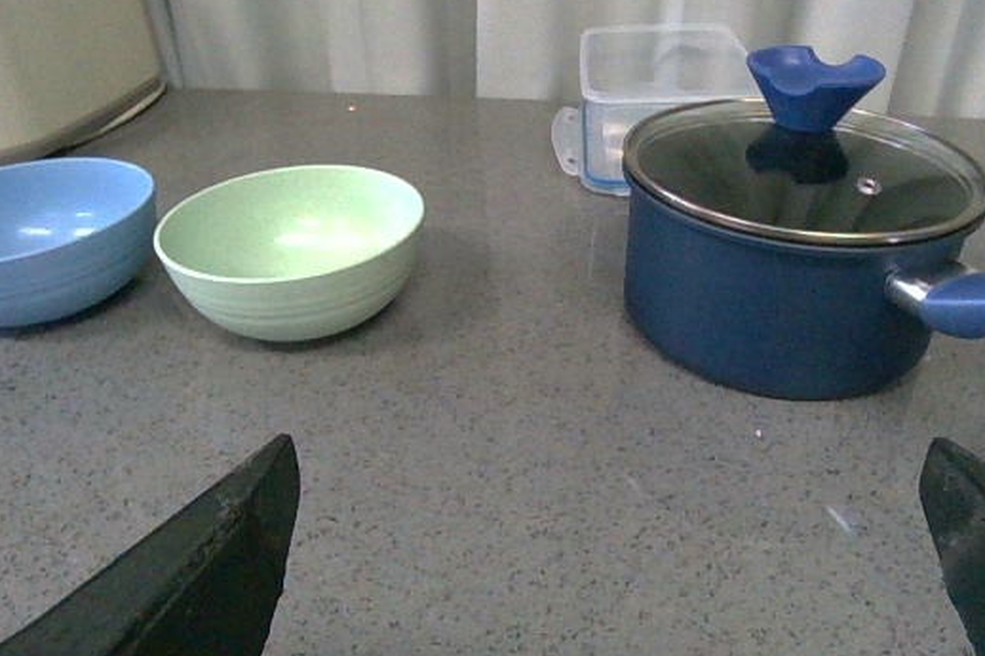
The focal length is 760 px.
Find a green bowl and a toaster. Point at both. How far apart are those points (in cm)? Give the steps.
Green bowl: at (293, 253), depth ≈ 43.0 cm
Toaster: at (40, 44), depth ≈ 56.1 cm
Gap in the image plane ≈ 28.3 cm
Depth gap = 56.1 - 43.0 = 13.1 cm
Total distance = √(gap in the image plane² + depth gap²) = √(28.3² + 13.1²) = 31.2 cm
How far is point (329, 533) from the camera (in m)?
0.278
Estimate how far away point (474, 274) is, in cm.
44.0
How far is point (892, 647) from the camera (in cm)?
23.7
